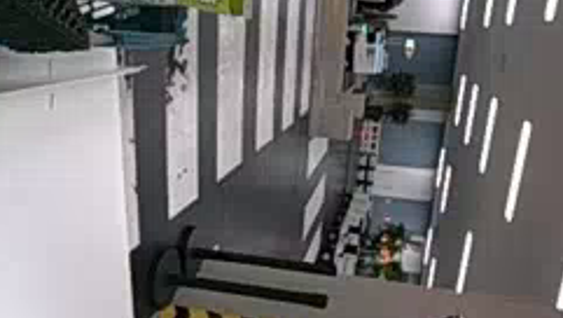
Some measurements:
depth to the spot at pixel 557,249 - 4.50 metres
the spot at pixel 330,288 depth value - 3.07 metres
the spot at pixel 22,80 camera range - 0.51 metres
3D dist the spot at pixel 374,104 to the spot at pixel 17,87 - 15.03 metres
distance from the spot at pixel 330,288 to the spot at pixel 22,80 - 2.76 metres
